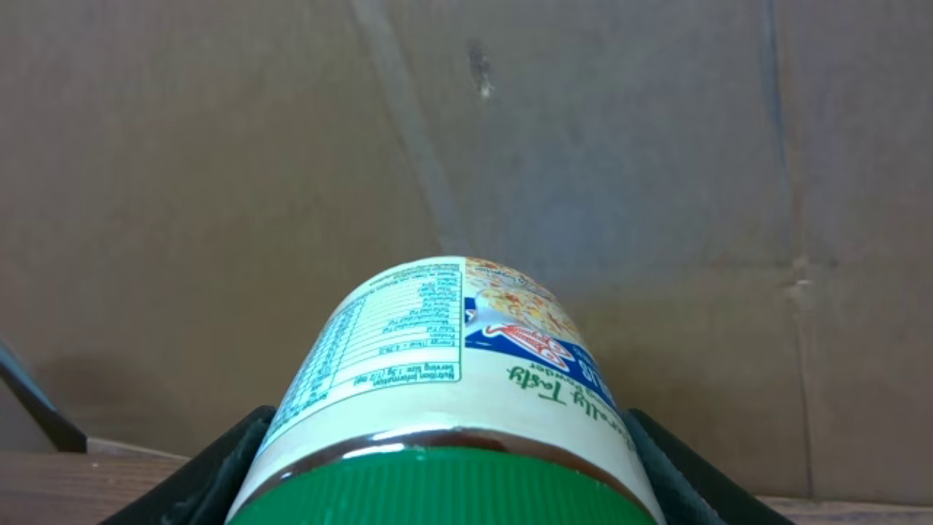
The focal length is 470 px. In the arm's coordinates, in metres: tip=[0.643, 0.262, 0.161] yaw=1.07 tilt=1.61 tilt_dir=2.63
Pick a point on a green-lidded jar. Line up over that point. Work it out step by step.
Green-lidded jar: at (448, 422)
Going straight down, the gripper lands at: (461, 433)
Error right in the picture ≈ 0.006 m (measured parallel to the ground, though from here the point appears left of the landing spot)
Error up in the picture ≈ -0.023 m (measured parallel to the ground, though from here the point appears above the landing spot)
Picture right, in the arm's axes = (cos(yaw), sin(yaw)) = (cos(1.07), sin(1.07)) = (0.480, 0.877)
Picture up, in the arm's axes = (-sin(yaw), cos(yaw)) = (-0.877, 0.480)
Move = error right × picture right + error up × picture up = 0.006 × (0.480, 0.877) + (-0.023) × (-0.877, 0.480) = (0.023, -0.006) m
Target = tip + move = (0.643, 0.262) + (0.023, -0.006) = (0.666, 0.256) m
Length of the move = √(0.023² + (-0.006)²) = 0.024 m
Lined up already (within 0.02 m)? 0.024 ≥ 0.02, so no
